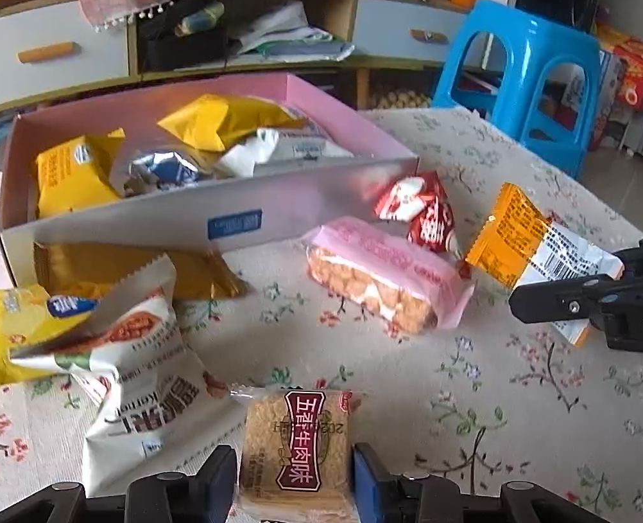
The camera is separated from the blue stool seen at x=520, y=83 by 98.7 centimetres.
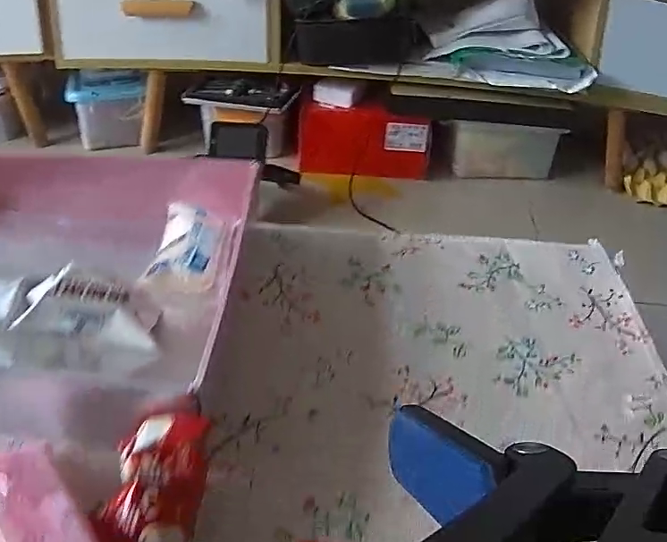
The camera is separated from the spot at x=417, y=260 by 41.5 centimetres.
